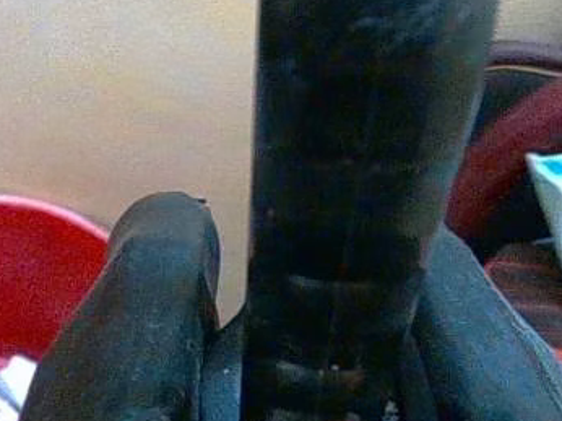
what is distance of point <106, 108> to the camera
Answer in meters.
0.615 m
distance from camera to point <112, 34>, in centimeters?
56.2 cm
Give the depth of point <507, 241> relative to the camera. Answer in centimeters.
51.8 cm
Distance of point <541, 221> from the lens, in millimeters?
498 mm
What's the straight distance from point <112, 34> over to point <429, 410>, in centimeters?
55.1 cm
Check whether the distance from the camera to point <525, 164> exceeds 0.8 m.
No
